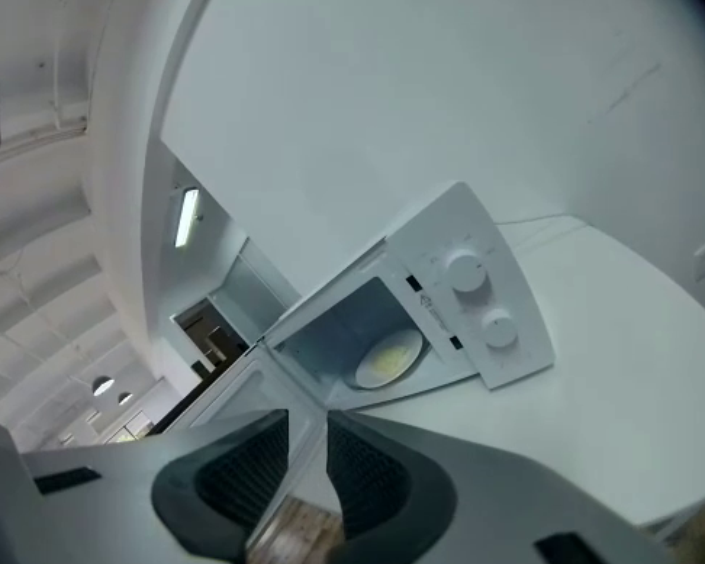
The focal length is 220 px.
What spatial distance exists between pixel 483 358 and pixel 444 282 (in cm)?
11.7

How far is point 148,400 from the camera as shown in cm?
339.1

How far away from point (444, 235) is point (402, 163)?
446 mm

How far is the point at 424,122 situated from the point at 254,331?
4639 mm

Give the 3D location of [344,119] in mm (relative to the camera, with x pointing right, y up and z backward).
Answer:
(-4, 455, -558)

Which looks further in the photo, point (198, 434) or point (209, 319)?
point (209, 319)

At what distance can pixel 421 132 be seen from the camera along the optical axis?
51.9 centimetres

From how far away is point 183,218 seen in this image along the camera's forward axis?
2470 millimetres

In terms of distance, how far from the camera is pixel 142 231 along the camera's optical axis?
116.2 centimetres

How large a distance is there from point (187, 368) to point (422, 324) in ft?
14.500

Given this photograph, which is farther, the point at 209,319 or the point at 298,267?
the point at 209,319

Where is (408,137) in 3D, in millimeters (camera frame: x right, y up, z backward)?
(155, 373, -534)

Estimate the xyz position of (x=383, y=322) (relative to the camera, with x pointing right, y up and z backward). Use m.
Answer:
(0.089, -0.113, -0.620)

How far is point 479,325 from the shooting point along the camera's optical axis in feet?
0.793

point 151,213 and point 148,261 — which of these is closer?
point 151,213

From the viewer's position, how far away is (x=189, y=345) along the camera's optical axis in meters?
3.295

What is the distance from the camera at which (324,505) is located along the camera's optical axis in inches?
10.08

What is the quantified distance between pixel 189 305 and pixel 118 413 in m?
4.051

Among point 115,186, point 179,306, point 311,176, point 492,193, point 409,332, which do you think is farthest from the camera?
point 179,306

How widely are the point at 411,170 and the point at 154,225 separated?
5.766ft

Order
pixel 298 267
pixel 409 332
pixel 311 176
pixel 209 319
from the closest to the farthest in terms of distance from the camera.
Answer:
pixel 409 332 → pixel 311 176 → pixel 298 267 → pixel 209 319

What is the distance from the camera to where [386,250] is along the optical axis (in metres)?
0.277

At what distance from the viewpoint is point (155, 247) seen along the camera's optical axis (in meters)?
1.420
